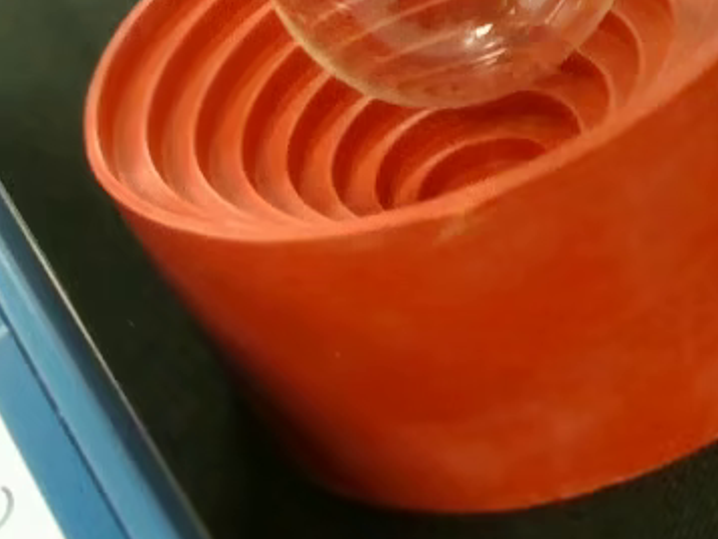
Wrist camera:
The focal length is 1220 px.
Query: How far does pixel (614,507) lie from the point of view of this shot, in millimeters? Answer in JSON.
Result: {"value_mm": 149}
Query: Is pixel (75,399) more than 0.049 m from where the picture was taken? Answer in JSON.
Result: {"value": true}
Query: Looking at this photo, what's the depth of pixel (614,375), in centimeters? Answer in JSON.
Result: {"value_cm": 14.0}
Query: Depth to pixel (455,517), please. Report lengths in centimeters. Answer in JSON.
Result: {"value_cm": 15.6}
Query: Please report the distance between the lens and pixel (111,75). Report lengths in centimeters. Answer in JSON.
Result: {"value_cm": 16.9}
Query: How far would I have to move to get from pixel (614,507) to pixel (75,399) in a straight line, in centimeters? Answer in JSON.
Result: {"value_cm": 6.8}
